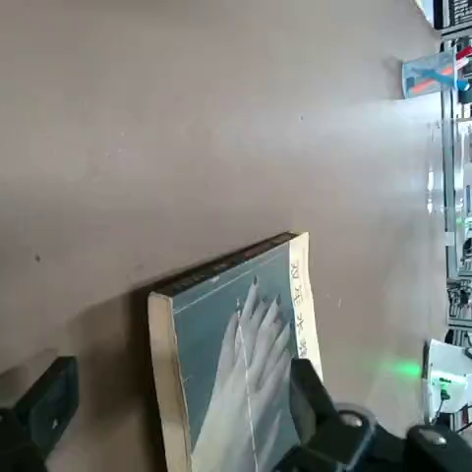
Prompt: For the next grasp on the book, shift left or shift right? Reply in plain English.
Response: Right, that's it.

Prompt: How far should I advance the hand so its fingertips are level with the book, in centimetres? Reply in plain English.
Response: It's 6.0 centimeters.

